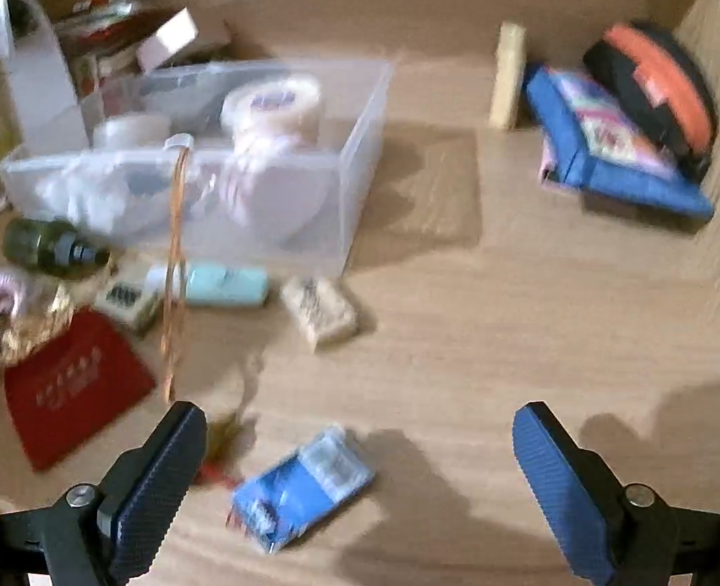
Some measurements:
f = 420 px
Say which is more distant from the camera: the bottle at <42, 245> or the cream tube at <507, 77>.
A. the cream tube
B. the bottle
A
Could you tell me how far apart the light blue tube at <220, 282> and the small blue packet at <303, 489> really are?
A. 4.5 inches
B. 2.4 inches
A
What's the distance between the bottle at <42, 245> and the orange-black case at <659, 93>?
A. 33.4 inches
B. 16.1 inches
B
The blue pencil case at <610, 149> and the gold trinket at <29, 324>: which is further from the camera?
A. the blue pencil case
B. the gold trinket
A
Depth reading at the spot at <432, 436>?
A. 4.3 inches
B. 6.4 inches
B
